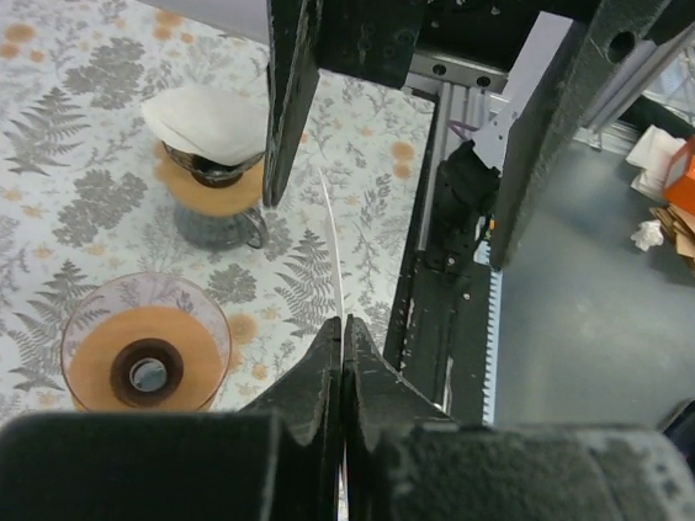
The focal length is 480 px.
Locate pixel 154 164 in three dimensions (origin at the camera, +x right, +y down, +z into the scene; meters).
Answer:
(-0.268, -0.133, 0.670)

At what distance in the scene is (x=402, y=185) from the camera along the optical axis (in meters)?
0.745

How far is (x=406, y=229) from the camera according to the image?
0.708 metres

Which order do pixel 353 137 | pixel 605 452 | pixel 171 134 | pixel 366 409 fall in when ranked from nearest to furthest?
pixel 605 452, pixel 366 409, pixel 171 134, pixel 353 137

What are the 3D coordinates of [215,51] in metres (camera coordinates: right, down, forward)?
(-0.218, -0.345, 0.795)

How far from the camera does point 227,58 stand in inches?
31.23

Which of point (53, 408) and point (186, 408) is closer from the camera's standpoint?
point (186, 408)

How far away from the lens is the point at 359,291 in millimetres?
645

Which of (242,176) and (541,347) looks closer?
(242,176)

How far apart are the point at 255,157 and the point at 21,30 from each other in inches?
20.07

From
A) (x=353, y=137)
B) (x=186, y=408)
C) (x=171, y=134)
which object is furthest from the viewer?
(x=353, y=137)

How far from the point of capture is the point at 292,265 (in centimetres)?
64.2

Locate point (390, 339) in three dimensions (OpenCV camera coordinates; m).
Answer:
(0.055, 0.102, 0.623)

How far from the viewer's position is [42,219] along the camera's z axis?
0.598 meters

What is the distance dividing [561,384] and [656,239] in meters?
0.317

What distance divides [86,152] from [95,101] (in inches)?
3.66

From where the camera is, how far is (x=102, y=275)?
1.909 ft

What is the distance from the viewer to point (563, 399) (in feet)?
2.070

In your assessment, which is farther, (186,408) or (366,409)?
(186,408)

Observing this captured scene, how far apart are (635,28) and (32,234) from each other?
647 millimetres

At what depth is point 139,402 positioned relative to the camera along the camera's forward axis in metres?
0.395

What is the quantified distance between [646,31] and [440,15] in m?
0.078

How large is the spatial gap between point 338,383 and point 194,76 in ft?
2.530
